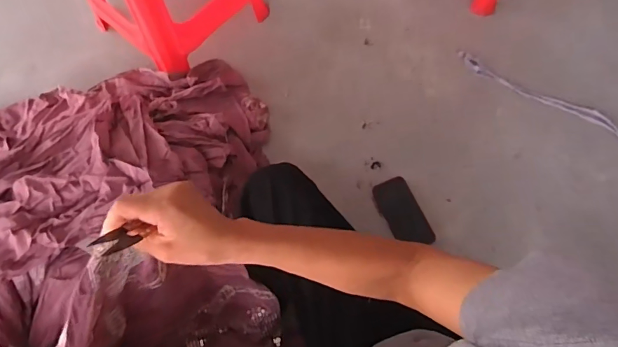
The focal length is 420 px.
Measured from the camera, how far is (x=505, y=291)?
0.938 feet

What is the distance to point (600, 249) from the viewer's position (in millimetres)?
905

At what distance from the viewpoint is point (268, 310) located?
26.81 inches

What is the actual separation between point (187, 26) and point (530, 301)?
2.912ft

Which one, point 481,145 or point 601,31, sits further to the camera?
point 601,31

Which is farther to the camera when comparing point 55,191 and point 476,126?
point 476,126

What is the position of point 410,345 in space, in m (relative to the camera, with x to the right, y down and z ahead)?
(0.124, 0.211, 0.513)

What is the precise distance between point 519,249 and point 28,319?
93.2cm

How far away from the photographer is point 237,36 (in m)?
1.104

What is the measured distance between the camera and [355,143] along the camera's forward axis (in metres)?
0.992

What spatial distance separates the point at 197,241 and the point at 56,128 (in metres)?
0.584

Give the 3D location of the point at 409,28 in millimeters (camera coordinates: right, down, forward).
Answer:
(267, -387, 1117)

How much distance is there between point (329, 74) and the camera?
106.1cm

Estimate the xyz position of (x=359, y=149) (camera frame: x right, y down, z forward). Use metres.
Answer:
(0.119, -0.057, 0.986)

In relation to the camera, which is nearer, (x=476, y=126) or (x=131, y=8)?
(x=131, y=8)

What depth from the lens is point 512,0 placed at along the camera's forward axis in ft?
3.785

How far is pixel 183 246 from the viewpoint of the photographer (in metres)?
0.373

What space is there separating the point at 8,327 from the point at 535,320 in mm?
756

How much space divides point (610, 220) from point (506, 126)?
0.295 metres

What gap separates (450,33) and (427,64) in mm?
132

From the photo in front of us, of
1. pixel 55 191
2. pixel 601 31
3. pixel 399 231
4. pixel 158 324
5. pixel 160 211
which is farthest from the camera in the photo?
pixel 601 31

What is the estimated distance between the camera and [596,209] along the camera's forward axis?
929 millimetres

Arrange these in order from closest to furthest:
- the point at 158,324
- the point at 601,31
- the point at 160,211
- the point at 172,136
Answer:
the point at 160,211
the point at 158,324
the point at 172,136
the point at 601,31
